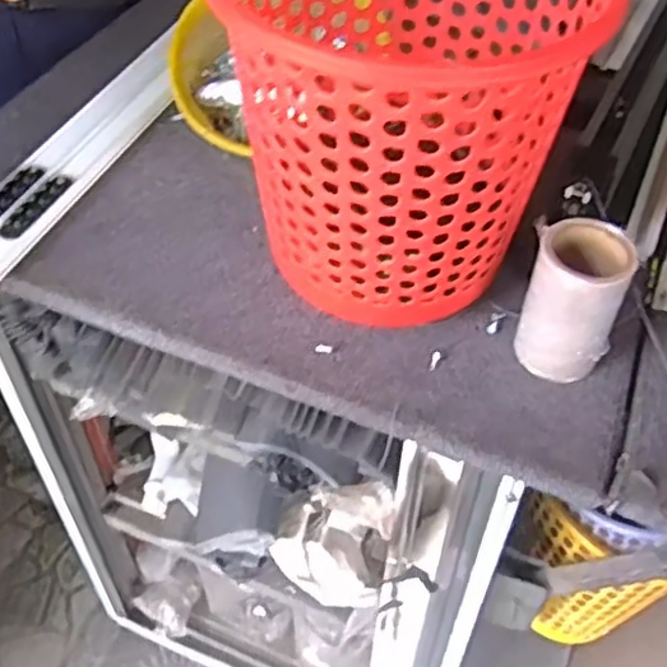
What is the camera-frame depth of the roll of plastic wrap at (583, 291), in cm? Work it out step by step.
Edges: (594, 219), (556, 383)
True size parallel to the image plane: about 11.7 cm
Size in pixels = sqrt((594 - 556)^2 + (383 - 219)^2) = 168 px
Focal length: about 800 px
Distance from the camera = focal length * true size / size in pixels = 800 * 11.7 / 168 = 55.7 cm
